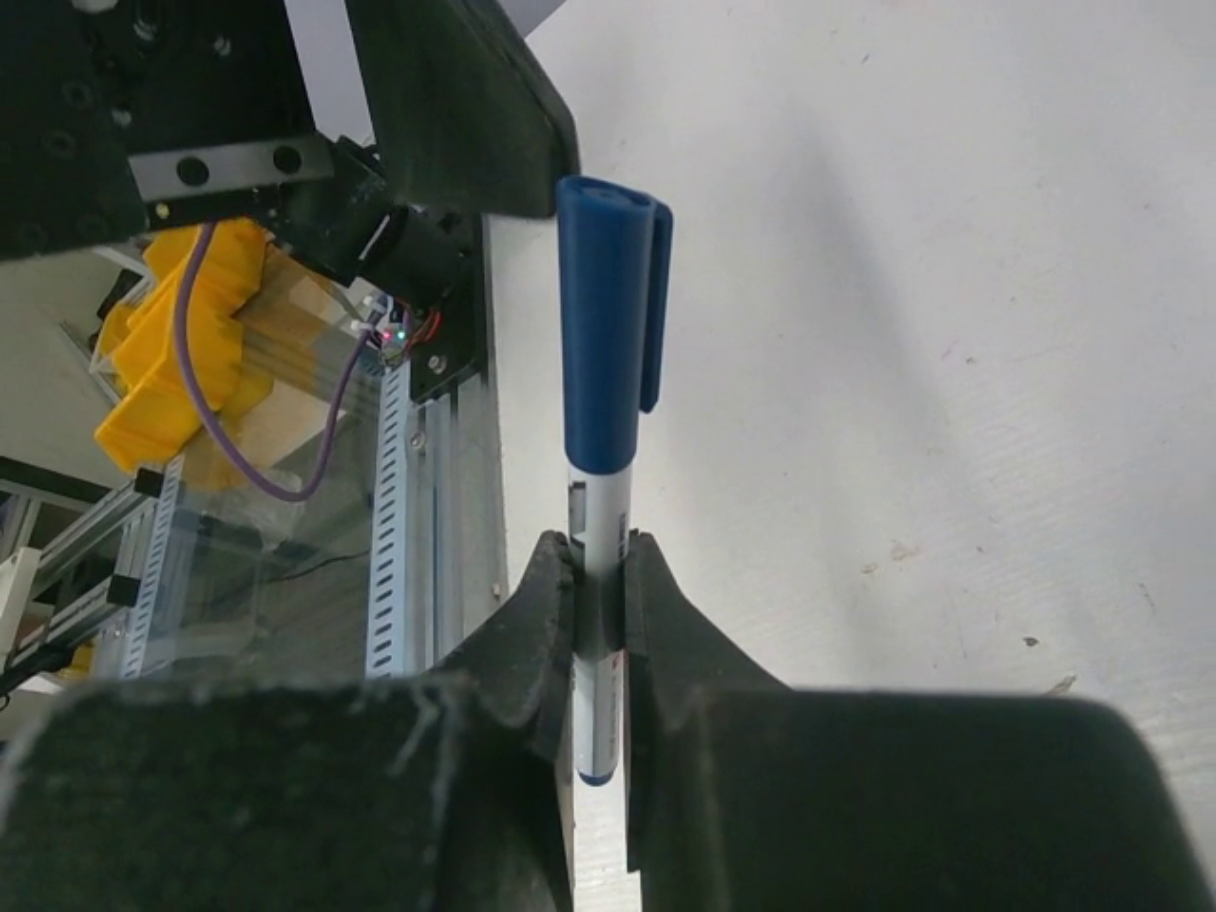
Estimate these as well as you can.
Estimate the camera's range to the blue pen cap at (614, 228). It's roughly 8.7 cm from the lens.
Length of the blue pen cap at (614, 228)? It's 4.1 cm long.
